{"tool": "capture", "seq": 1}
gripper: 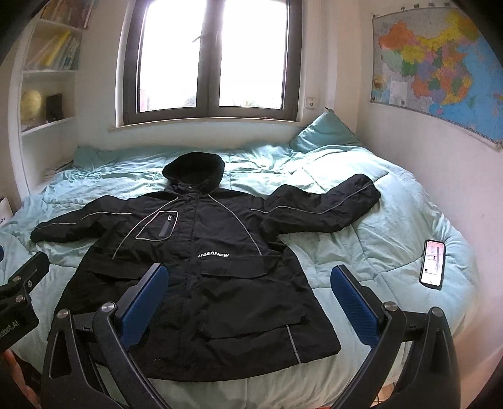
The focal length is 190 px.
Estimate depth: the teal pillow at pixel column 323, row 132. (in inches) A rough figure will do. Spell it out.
forty inches
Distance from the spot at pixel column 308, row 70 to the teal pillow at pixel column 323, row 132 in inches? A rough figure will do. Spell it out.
nineteen inches
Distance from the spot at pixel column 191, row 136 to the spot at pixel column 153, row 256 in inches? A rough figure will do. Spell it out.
thirty-six inches
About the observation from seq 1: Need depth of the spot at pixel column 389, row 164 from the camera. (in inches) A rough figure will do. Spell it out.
twenty-five inches
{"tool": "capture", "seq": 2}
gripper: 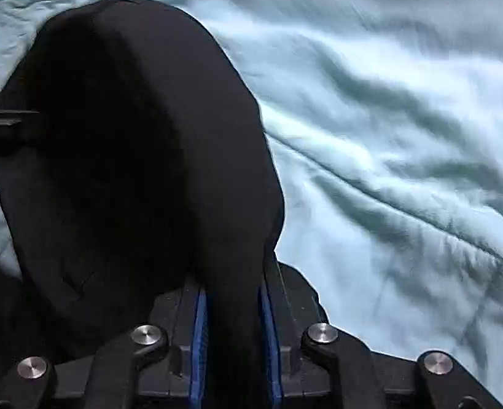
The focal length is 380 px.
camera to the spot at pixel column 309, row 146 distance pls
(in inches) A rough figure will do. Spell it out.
nine inches
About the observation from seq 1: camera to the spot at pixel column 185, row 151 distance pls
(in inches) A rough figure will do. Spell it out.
forty-four inches
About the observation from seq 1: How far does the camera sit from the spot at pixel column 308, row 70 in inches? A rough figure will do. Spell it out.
thirty-nine inches
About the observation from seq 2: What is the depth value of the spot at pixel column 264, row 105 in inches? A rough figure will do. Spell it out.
ten inches
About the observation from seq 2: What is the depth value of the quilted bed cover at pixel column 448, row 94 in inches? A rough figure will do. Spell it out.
eight inches
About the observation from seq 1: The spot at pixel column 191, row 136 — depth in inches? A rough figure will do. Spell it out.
forty-four inches
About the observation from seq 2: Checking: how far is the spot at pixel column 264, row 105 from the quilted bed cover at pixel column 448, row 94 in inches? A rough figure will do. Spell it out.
five inches
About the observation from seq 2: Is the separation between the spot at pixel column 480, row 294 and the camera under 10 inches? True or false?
true
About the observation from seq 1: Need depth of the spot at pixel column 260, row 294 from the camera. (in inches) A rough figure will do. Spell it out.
fourteen inches
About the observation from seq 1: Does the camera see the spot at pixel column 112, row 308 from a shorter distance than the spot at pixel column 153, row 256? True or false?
true
